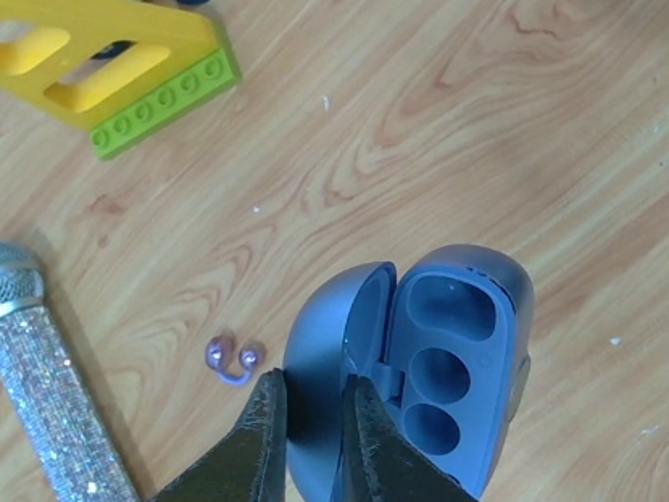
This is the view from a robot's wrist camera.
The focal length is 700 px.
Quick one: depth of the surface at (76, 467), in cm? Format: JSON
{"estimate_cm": 36.7}
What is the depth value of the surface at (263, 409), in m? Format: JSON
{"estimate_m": 0.117}
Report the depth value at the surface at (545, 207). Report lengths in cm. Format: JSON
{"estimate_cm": 30.9}
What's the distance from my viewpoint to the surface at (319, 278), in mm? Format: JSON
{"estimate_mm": 351}
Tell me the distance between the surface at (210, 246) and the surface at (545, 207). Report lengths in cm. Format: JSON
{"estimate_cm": 17.3}
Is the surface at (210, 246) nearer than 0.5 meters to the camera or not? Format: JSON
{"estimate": true}
